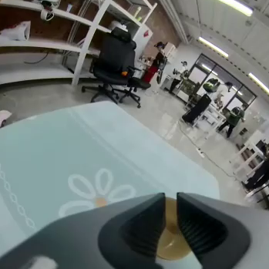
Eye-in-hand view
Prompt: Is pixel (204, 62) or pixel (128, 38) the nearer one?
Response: pixel (128, 38)

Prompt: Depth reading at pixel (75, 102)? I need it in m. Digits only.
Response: 1.58

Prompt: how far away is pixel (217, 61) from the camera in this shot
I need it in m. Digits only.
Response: 3.54

